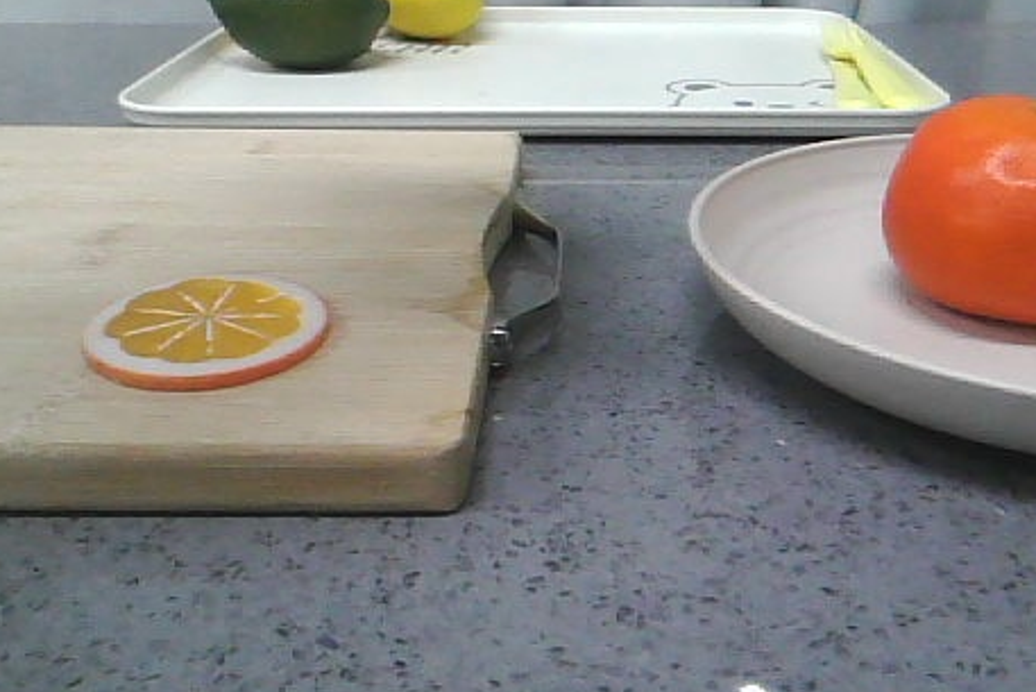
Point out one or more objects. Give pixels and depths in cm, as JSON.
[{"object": "orange mandarin", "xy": [1007, 207], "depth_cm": 28.0}, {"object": "green lime", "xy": [295, 7], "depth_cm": 57.3}]
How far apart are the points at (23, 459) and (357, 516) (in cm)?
6.9
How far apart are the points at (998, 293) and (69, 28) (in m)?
0.684
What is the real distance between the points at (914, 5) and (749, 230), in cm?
48.5
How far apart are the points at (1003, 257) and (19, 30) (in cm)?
70.3
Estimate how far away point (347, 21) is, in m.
0.582
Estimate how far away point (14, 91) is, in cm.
78.6
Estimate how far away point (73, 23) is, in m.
0.760
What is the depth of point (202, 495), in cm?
23.1
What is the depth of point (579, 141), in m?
0.488
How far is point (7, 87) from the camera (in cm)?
78.3
